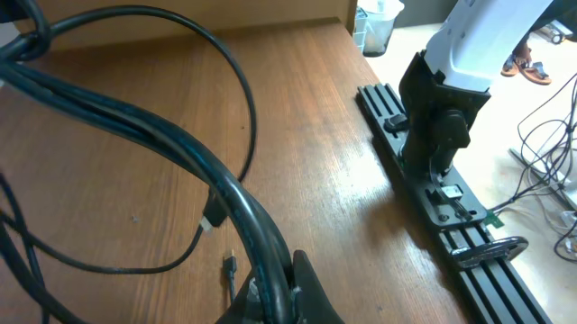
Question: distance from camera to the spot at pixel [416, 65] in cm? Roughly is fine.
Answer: 32

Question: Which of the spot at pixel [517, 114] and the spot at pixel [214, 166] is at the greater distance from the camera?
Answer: spot at pixel [517, 114]

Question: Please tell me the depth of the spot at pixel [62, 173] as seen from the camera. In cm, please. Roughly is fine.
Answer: 46

